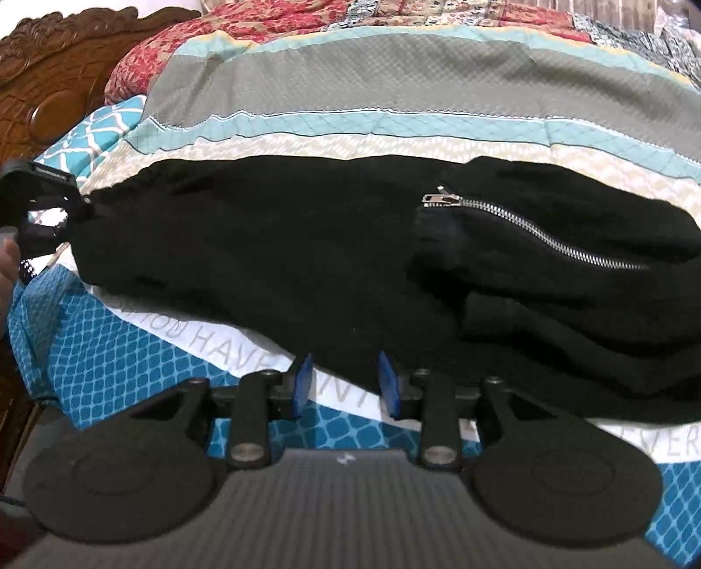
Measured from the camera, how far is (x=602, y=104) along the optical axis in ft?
1.019

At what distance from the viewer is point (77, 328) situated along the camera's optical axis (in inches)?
8.77

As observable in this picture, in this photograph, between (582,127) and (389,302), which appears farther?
(582,127)

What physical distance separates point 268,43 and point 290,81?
0.223m

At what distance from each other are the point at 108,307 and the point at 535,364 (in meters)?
0.314

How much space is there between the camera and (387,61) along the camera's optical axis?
478mm

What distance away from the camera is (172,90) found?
64.7cm

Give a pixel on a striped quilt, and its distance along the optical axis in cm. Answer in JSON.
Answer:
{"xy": [394, 88], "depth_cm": 45.0}

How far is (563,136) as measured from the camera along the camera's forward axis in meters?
0.270

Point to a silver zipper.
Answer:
[526, 228]

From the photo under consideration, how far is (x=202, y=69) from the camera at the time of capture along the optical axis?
0.634m

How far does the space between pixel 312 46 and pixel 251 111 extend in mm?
207

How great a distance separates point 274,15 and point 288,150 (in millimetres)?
828

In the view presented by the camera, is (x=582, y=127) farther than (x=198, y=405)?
Yes

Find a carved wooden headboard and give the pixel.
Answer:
(53, 79)

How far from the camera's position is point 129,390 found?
0.570ft

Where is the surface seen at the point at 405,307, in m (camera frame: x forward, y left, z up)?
(0.159, -0.028, -0.011)

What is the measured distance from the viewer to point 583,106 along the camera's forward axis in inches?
12.39

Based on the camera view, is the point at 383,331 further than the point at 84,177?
No

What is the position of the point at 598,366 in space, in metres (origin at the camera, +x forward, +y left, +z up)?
(0.115, -0.115, -0.037)

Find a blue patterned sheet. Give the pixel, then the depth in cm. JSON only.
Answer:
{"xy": [110, 342], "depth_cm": 20.4}
